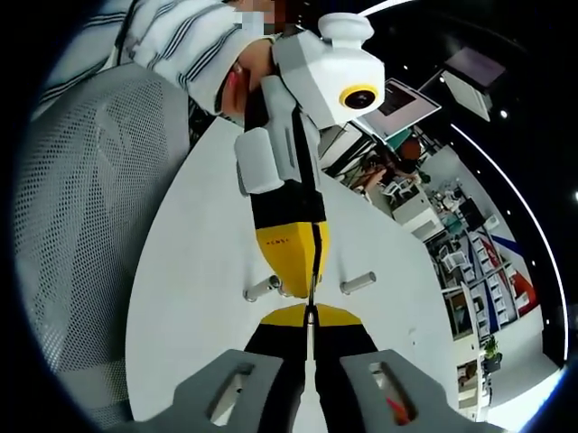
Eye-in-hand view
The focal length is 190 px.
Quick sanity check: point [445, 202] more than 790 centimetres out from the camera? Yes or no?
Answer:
No.
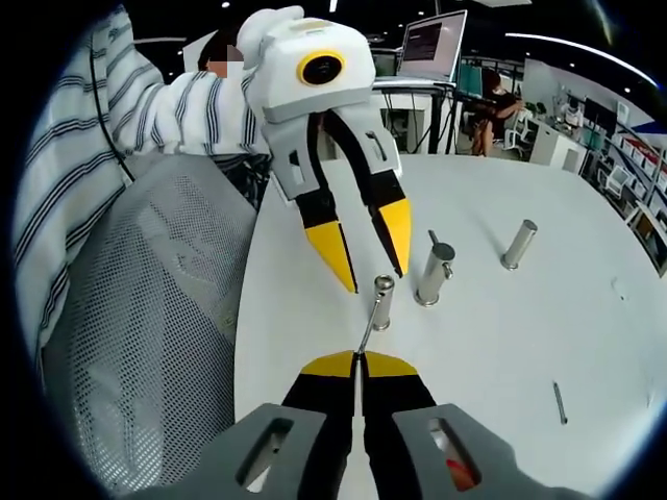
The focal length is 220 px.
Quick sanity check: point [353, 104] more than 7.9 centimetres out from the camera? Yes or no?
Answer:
Yes.
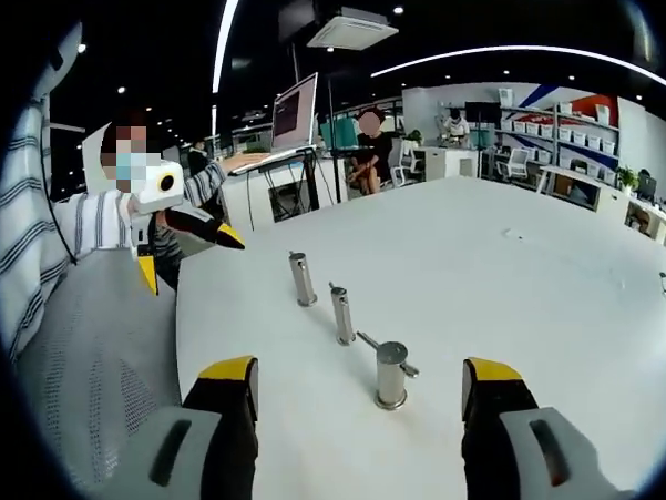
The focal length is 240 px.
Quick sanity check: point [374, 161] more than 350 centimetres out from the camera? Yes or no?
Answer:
No.
